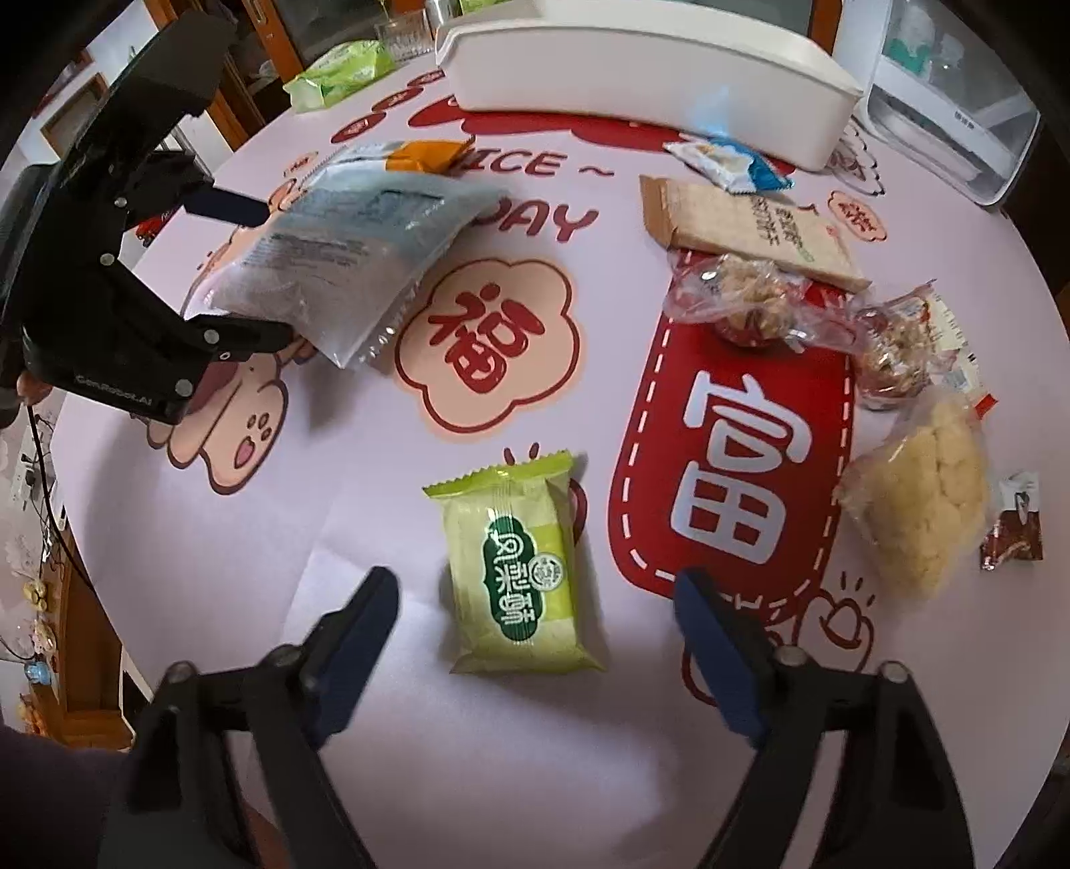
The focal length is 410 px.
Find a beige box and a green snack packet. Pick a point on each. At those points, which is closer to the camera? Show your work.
Beige box: pixel (743, 228), depth ≈ 15.5 cm
Green snack packet: pixel (515, 569), depth ≈ 11.7 cm
Comparison: 11.7 < 15.5
Answer: green snack packet
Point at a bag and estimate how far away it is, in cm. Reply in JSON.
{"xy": [348, 248], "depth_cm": 15.5}
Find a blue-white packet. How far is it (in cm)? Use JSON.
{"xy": [729, 164], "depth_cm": 16.4}
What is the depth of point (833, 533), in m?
0.12
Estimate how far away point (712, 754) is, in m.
0.10
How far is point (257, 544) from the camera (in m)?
0.15
